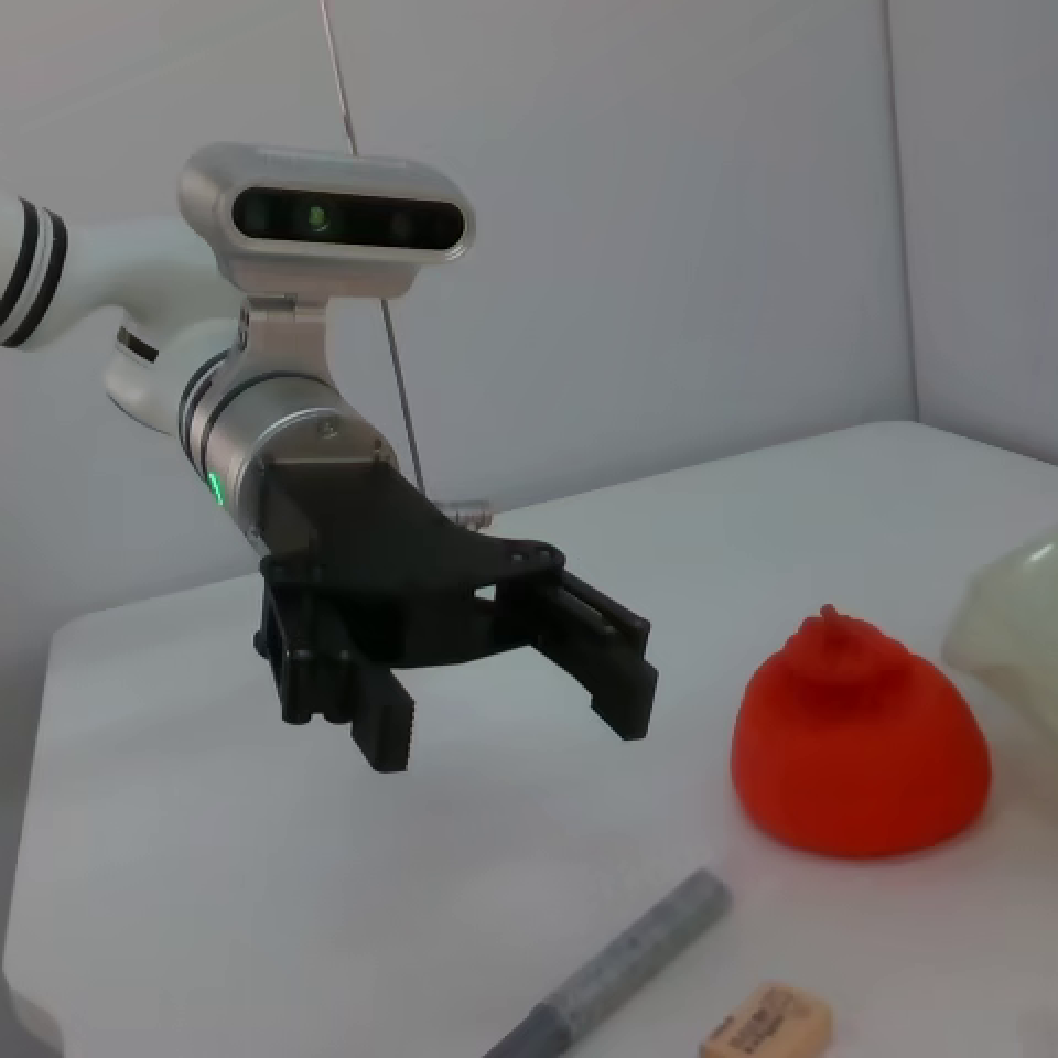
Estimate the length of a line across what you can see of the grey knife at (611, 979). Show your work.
Real span ≈ 1.6 cm
Edges: (594, 958), (629, 1000)
Span in pixels = √((629 - 594)² + (1000 - 958)²) = 55 px
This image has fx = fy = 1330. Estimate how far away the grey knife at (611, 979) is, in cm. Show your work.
Depth = focal length · real span / span in pixels = 1330 · 1.6 / 55 = 38.7 cm
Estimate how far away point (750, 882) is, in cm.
45.3
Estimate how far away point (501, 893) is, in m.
0.47
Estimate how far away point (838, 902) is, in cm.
43.5
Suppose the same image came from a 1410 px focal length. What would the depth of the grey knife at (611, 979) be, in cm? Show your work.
Depth = focal length · real span / span in pixels = 1410 · 1.6 / 55 = 41.0 cm
